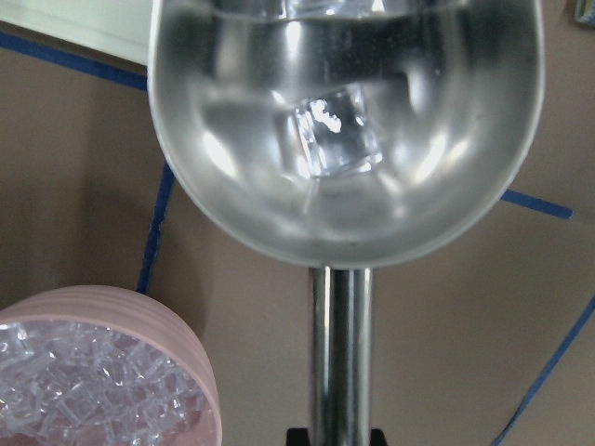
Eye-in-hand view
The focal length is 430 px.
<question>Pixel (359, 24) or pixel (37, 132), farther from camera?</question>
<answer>Pixel (37, 132) sits farther back.</answer>
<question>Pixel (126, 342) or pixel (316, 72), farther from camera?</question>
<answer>Pixel (126, 342) sits farther back.</answer>
